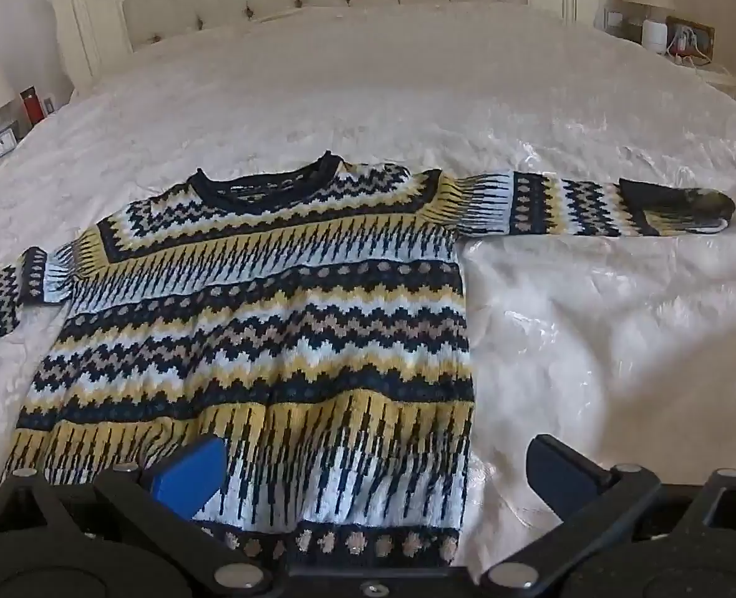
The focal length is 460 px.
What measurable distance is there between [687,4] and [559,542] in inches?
78.19

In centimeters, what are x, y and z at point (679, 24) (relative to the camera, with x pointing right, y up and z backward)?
(115.3, 108.5, -125.3)

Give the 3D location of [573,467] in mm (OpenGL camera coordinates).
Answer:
(49, -39, -98)

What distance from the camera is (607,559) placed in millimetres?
53

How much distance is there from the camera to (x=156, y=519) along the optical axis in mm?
67

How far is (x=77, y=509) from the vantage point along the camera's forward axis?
0.072 meters

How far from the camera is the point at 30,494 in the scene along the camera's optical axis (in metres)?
0.070

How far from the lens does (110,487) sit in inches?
2.99

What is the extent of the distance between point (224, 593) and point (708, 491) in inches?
3.42

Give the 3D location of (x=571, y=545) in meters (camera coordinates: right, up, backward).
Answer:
(0.031, -0.037, -0.059)

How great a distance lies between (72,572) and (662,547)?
0.286ft

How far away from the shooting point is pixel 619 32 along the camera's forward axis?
1431mm

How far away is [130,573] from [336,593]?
0.029 meters

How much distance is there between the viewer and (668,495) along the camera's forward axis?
7.3cm

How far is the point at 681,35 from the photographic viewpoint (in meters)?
1.270

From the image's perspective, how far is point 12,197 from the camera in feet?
2.100
